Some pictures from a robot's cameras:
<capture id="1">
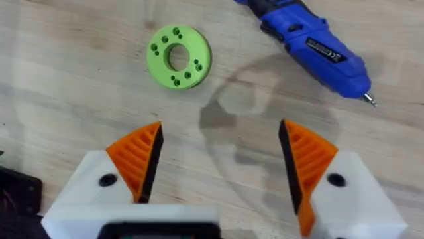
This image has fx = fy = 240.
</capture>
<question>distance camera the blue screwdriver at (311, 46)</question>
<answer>11.2 inches.</answer>
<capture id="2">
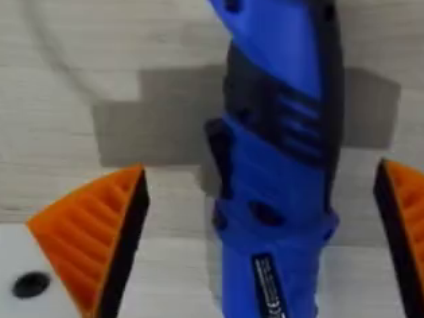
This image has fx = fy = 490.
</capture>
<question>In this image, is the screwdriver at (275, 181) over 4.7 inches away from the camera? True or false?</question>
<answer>True.</answer>
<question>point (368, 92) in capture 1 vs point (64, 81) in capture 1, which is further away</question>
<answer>Point (64, 81) in capture 1.</answer>
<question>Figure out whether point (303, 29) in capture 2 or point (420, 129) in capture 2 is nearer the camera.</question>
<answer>Point (303, 29) in capture 2.</answer>
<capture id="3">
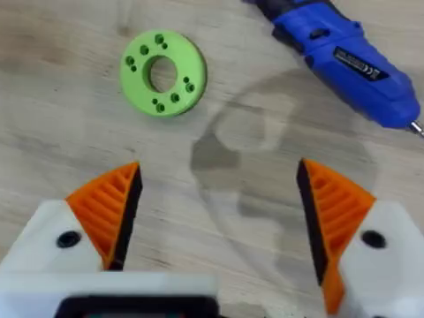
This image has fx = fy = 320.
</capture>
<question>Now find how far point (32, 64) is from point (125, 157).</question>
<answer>6.0 inches.</answer>
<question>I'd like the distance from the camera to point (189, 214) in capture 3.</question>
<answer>14.8 inches.</answer>
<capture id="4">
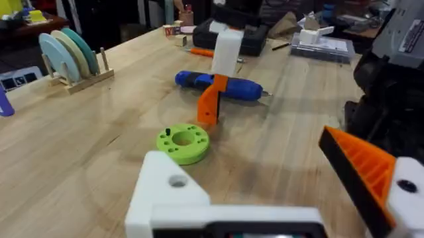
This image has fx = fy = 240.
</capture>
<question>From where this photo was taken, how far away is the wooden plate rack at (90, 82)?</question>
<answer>22.7 inches.</answer>
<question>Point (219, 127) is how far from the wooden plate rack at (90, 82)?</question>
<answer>13.3 inches.</answer>
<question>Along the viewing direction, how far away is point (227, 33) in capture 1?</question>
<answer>13.3 inches.</answer>
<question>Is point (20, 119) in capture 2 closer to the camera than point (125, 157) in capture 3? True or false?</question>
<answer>True.</answer>
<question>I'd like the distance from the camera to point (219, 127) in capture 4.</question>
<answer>18.4 inches.</answer>
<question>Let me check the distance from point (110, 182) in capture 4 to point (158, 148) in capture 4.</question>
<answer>3.6 inches.</answer>
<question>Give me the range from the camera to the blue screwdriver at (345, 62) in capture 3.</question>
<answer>11.1 inches.</answer>
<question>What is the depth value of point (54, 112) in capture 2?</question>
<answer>9.0 inches.</answer>
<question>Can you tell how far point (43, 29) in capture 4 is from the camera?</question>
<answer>51.8 inches.</answer>
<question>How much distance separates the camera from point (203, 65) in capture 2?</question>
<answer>8.3 inches.</answer>
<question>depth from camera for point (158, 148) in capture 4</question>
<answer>16.2 inches.</answer>
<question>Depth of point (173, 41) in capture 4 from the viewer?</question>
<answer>34.2 inches.</answer>
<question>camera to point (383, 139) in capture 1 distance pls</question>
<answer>12.9 inches.</answer>
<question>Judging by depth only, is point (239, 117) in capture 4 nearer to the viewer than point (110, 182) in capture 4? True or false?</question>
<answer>False.</answer>
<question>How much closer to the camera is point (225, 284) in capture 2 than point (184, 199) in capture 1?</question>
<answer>6.2 inches.</answer>
